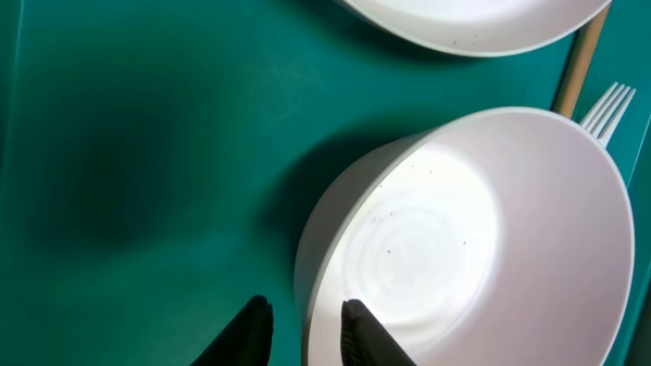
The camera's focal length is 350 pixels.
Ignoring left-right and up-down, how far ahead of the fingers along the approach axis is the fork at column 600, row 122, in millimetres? 88 mm
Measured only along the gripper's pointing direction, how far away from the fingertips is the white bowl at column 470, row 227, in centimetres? 5.6 cm
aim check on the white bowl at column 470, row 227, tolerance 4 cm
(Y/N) N
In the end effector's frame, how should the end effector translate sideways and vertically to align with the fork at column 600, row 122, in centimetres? right: 13.6 cm, then up: 2.9 cm
